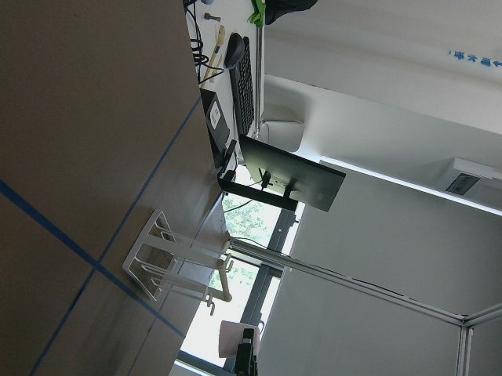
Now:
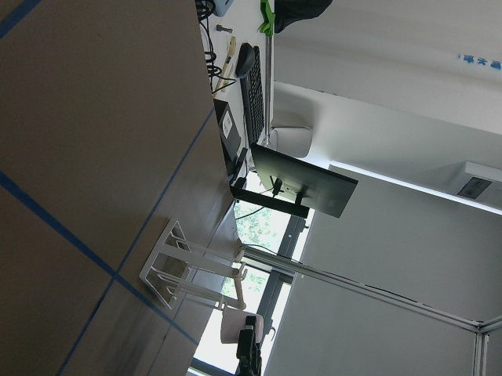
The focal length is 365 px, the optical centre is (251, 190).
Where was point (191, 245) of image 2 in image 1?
[177, 236]
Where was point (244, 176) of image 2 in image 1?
[233, 169]
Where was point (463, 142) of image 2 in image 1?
[452, 139]
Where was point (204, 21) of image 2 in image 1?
[190, 7]
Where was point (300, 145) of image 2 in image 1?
[290, 139]
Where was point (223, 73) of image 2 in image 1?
[211, 62]
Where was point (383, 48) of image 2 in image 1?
[375, 43]
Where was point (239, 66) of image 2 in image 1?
[228, 57]
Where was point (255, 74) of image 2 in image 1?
[245, 66]
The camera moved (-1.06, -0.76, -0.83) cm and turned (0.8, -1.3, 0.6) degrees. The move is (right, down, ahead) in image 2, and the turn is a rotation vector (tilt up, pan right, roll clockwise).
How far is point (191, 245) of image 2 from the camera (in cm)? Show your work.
Same point in image 1: (177, 236)
Lens distortion: small
With the camera's turn undone = (177, 236) rotated by (-0.8, 1.3, -0.6) degrees = (186, 242)
Parallax in x = 186 - 191 = -5 px, too small to triangulate
Estimated depth ≈ 88.8 cm
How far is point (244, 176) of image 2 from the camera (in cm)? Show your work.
Same point in image 1: (233, 169)
Lens distortion: small
With the camera's turn undone = (233, 169) rotated by (-0.8, 1.3, -0.6) degrees = (241, 174)
Parallax in x = 241 - 244 = -3 px, too small to triangulate
Estimated depth ≈ 159.2 cm
